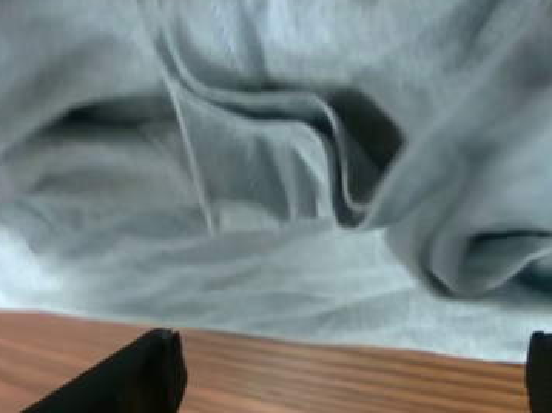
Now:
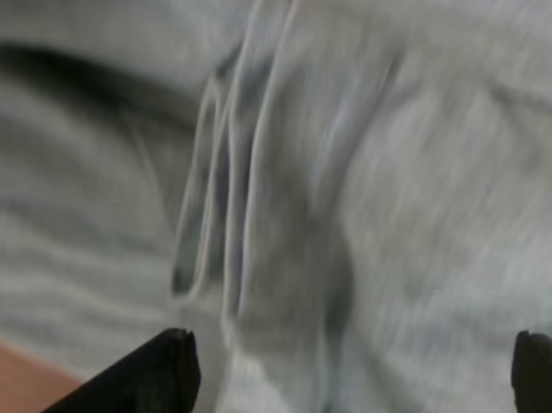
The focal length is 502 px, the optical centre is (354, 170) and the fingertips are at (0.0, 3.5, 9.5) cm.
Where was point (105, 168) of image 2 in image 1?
[143, 169]
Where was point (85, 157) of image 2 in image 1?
[130, 169]
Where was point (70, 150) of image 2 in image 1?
[122, 169]
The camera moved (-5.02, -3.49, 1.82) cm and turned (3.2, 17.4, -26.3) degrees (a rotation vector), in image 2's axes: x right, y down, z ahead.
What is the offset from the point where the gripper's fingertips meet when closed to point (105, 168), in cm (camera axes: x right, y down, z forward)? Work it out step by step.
In image 1: (143, 169)
Lens distortion: small
Corrected for the turn = (143, 169) rotated by (-3.2, -17.4, 26.3) degrees = (-40, 48)
Parallax in x = -40 - 105 = -145 px
Pixels from centre = -40 - 354 = -394 px
Depth = (focal length * move right - pixels from centre * move ahead) / parallax = (502 * (-5.02) - (-394) * 1.82) / (-145) = (-2520.04 - (-717.08)) / (-145) = -1802.96 / (-145) = 12.4 cm
Right of the camera = (x - centre x) * depth / focal length = (105 - 354) * 12.4 / 502 = -6.2 cm
Down from the camera = (y - centre y) * depth / focal length = (168 - 170) * 12.4 / 502 = 0.0 cm
From the fingertips = (right, down, depth) - fingertips = (-6.2, 0.0, 12.4) - (0.0, 3.5, 9.5) = (-6.2, -3.5, 2.9) cm
Between the fingers? no
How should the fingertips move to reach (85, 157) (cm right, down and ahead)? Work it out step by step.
In image 1: (130, 169)
Lens distortion: small
Corrected for the turn = (130, 169) rotated by (-3.2, -17.4, 26.3) degrees = (-57, 40)
Parallax in x = -57 - 85 = -142 px
Pixels from centre = -57 - 354 = -411 px
Depth = (focal length * move right - pixels from centre * move ahead) / parallax = (502 * (-5.02) - (-411) * 1.82) / (-142) = (-2520.04 - (-748.02)) / (-142) = -1772.02 / (-142) = 12.5 cm
Right of the camera = (x - centre x) * depth / focal length = (85 - 354) * 12.5 / 502 = -6.7 cm
Down from the camera = (y - centre y) * depth / focal length = (157 - 170) * 12.5 / 502 = -0.3 cm
From the fingertips = (right, down, depth) - fingertips = (-6.7, -0.3, 12.5) - (0.0, 3.5, 9.5) = (-6.7, -3.8, 3.0) cm
Between the fingers? no
